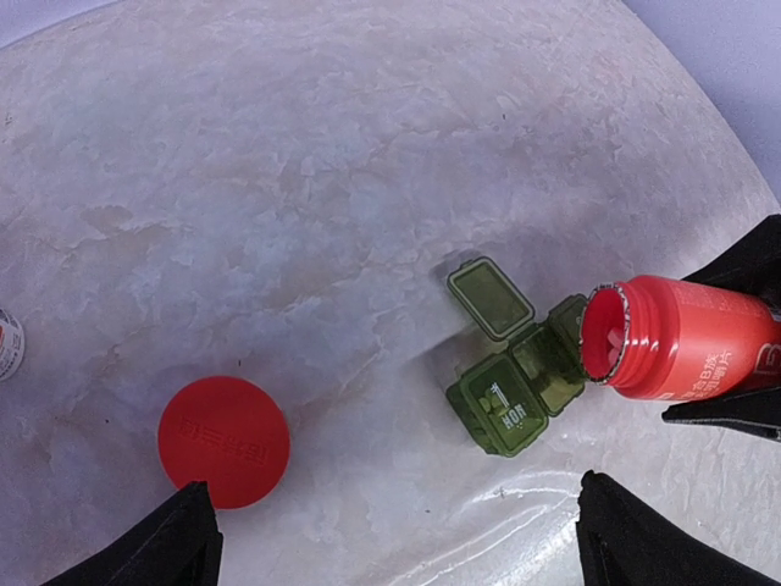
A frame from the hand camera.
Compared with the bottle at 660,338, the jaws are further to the left in the image.
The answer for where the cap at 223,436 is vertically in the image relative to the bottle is down.
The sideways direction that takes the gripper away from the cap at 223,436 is right.
